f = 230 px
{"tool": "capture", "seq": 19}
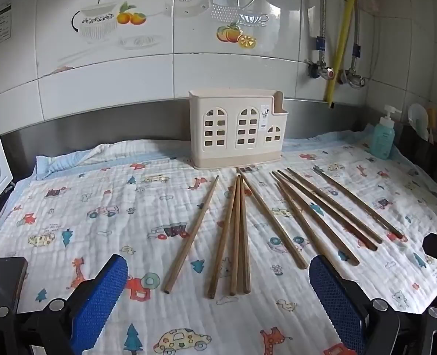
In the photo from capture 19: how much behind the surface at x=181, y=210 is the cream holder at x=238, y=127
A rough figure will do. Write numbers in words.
nine centimetres
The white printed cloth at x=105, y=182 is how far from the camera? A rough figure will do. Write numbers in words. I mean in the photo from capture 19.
thirty-eight centimetres
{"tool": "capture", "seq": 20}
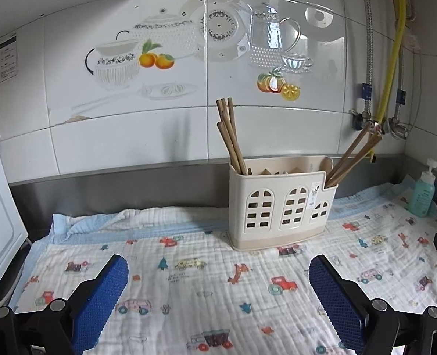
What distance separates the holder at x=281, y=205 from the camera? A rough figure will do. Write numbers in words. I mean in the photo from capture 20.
thirty-four centimetres
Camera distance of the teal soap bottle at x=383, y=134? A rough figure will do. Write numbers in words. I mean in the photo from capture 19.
fifty-two centimetres
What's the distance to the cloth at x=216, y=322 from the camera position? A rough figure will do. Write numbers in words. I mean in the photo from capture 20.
twenty-four centimetres
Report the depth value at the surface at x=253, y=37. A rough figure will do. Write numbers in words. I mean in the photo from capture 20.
thirty-eight centimetres
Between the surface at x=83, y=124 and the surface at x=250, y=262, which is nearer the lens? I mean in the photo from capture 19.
the surface at x=250, y=262
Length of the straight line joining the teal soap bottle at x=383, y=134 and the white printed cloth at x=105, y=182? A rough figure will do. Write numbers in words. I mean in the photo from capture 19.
seventy-one centimetres
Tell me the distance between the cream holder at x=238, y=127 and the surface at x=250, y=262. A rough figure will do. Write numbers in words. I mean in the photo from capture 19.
twenty-five centimetres
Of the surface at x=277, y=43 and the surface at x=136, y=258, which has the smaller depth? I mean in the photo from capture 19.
the surface at x=136, y=258
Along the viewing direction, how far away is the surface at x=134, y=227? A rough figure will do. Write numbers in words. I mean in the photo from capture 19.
twenty-nine centimetres
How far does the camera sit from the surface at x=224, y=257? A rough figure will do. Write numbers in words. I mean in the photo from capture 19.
twenty-five centimetres
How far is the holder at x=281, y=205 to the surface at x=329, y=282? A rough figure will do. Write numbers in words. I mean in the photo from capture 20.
twenty-seven centimetres
